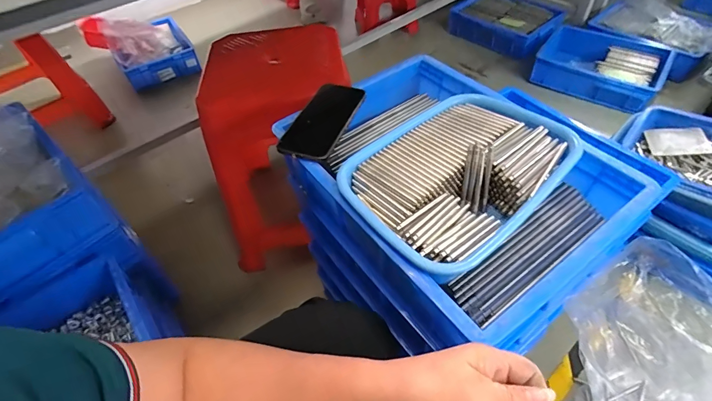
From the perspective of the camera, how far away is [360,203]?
17.45 inches

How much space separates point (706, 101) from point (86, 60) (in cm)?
242.1

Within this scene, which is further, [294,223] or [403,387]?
[294,223]

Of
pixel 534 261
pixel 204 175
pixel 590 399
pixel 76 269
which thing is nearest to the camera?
pixel 534 261

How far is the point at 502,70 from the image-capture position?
4.783 feet

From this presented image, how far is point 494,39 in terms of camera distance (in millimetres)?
1637

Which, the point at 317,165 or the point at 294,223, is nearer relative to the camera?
the point at 317,165

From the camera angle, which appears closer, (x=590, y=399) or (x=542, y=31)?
(x=590, y=399)

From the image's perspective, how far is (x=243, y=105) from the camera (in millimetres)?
634

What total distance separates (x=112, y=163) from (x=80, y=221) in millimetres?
511

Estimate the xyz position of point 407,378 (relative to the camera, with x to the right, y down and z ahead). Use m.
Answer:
(0.039, 0.133, 0.276)

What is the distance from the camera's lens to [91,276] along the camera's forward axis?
25.85 inches

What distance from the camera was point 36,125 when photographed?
0.703 m

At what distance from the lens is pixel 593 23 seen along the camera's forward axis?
1.530 metres

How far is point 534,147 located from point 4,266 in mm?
816

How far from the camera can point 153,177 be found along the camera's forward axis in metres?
1.145

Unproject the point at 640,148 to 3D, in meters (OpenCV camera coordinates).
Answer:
(0.662, -0.122, 0.860)

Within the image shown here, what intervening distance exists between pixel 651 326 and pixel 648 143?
1.345ft

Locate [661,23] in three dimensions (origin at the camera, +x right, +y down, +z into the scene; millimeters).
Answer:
(1160, -670, 1403)

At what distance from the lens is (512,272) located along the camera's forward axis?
1.433ft

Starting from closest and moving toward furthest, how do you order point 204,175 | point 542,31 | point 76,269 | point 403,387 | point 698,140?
point 403,387 → point 76,269 → point 698,140 → point 204,175 → point 542,31

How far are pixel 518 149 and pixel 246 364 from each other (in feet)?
1.320

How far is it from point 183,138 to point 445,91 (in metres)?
0.858
